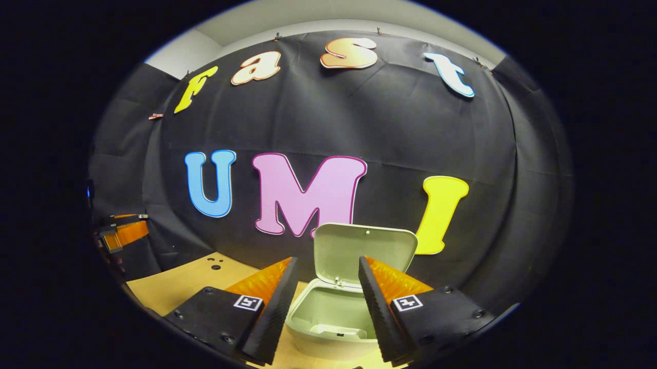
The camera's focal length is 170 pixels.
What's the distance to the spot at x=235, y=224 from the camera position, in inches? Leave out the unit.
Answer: 22.1
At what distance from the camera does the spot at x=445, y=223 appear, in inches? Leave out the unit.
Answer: 16.0
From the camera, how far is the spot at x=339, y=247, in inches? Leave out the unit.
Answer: 11.8
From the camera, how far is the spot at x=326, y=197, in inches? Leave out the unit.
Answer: 18.1
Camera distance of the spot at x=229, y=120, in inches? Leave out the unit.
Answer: 18.4
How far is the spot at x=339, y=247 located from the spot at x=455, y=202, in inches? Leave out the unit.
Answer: 14.8
